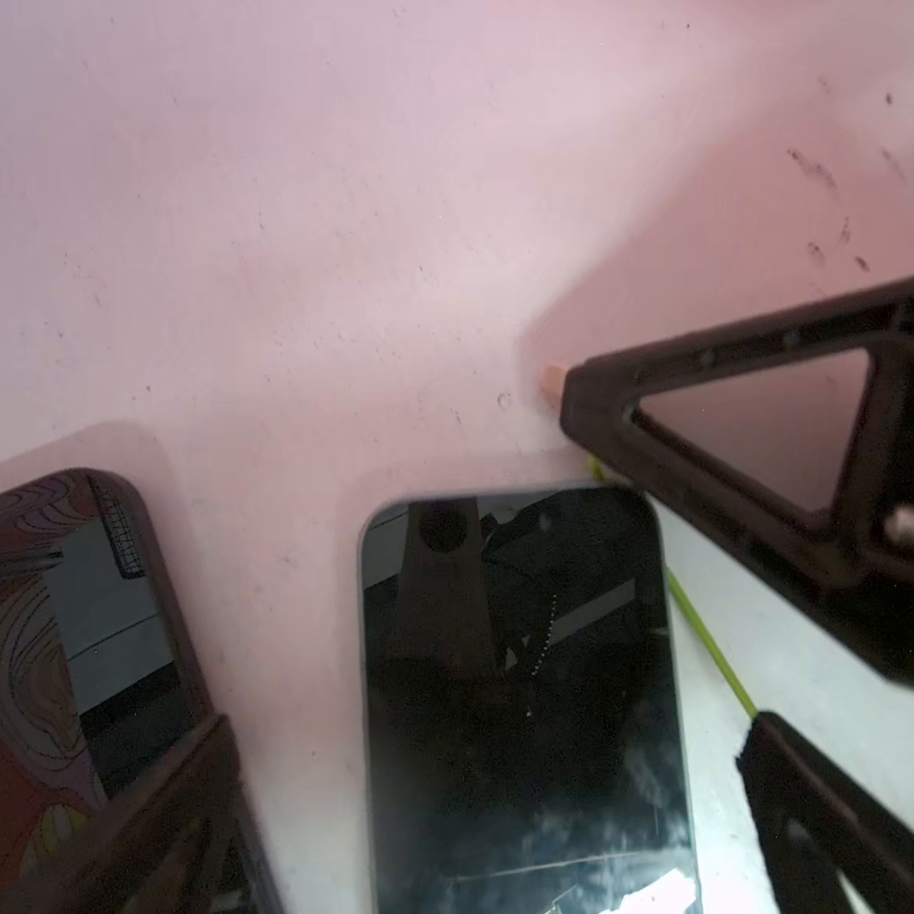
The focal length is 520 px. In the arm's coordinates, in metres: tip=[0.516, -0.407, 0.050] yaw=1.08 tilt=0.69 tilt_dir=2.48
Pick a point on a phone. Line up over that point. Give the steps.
Phone: pixel (521, 705)
Going straight down, the gripper lands at: (472, 711)
Offset right in the image ≈ 0.011 m
Offset up in the image ≈ 0.000 m
Image right, in the arm's axes = (cos(yaw), sin(yaw)) = (cos(1.08), sin(1.08)) = (0.471, 0.882)
Image up, in the arm's axes = (-sin(yaw), cos(yaw)) = (-0.882, 0.471)
Move = offset right * image right + offset up * image up = 0.011 * (0.471, 0.882) + 0.000 * (-0.882, 0.471) = (0.005, 0.010) m
New position = tip + move = (0.516, -0.407) + (0.005, 0.010) = (0.521, -0.397) m
Distance to move = sqrt(0.005^2 + 0.010^2) = 0.011 m
Lined up already (within 0.02 m)? 0.011 < 0.02, so yes
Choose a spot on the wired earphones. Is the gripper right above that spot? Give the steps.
Wired earphones: pixel (712, 638)
Going straight down, the gripper lands at: (472, 711)
Offset right in the image ≈ 0.061 m
Offset up in the image ≈ 0.013 m
Image right, in the arm's axes = (cos(yaw), sin(yaw)) = (cos(1.08), sin(1.08)) = (0.471, 0.882)
Image up, in the arm's axes = (-sin(yaw), cos(yaw)) = (-0.882, 0.471)
Move = offset right * image right + offset up * image up = 0.061 * (0.471, 0.882) + 0.013 * (-0.882, 0.471) = (0.017, 0.060) m
New position = tip + move = (0.516, -0.407) + (0.017, 0.060) = (0.533, -0.347) m
Distance to move = sqrt(0.017^2 + 0.060^2) = 0.062 m
Lined up (within 0.02 m)? 0.062 >= 0.02, so no
